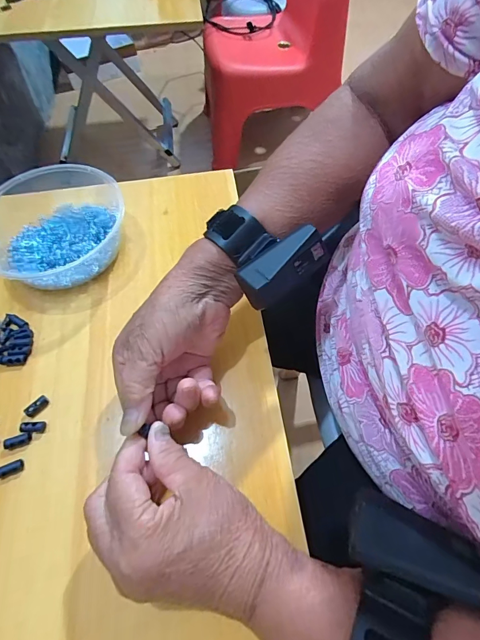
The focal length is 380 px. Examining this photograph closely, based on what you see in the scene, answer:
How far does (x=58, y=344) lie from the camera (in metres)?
0.368

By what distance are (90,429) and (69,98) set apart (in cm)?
149.9

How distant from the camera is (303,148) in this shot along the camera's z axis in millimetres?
281

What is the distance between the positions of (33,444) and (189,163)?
1.120 metres

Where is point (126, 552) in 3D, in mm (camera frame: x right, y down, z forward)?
(-62, 126, 232)

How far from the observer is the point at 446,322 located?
193 mm

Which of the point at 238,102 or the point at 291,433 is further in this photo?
the point at 238,102

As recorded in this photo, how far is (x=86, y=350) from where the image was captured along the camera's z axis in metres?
0.364

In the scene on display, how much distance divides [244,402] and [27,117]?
4.105 feet

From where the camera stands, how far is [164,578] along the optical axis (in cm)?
23.2

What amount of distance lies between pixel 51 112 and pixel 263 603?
1564mm

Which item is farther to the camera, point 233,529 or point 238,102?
point 238,102

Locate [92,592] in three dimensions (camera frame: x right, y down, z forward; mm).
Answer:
(-98, 179, 285)

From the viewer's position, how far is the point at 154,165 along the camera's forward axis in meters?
1.224

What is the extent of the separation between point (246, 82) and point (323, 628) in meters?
1.063

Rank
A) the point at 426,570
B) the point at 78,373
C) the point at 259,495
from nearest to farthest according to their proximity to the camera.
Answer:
the point at 426,570 < the point at 259,495 < the point at 78,373

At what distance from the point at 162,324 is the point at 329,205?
6.29 inches

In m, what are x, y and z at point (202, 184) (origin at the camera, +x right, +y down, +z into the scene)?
(-0.046, -0.170, 0.457)

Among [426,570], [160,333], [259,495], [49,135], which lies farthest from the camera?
[49,135]

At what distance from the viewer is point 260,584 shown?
234mm

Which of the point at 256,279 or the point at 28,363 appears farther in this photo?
the point at 28,363

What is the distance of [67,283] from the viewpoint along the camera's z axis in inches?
15.01

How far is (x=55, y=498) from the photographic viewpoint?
0.313 metres
